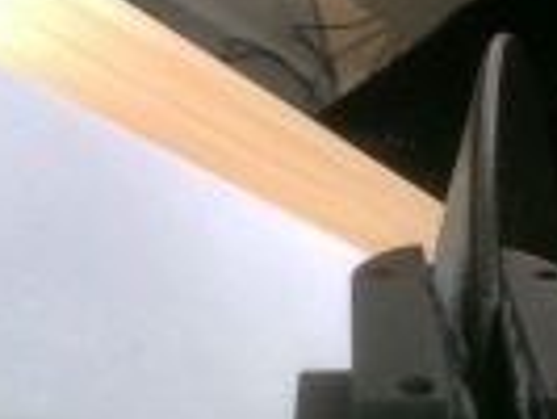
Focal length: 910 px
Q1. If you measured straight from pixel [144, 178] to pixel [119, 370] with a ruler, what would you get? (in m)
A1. ~0.083 m

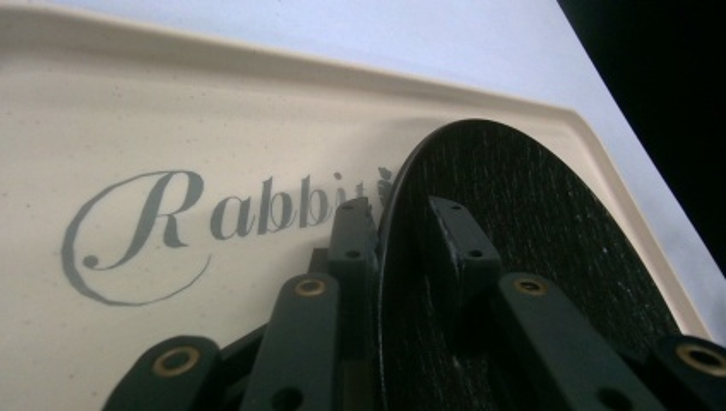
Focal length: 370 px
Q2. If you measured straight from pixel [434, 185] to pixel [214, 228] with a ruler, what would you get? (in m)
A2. ~0.070 m

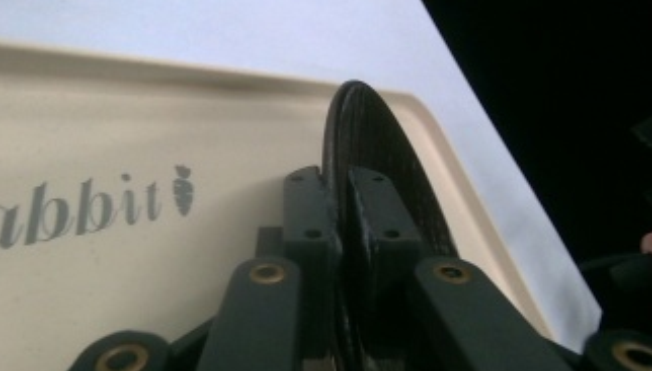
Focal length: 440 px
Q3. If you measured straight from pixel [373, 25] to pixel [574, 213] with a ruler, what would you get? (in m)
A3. ~1.109 m

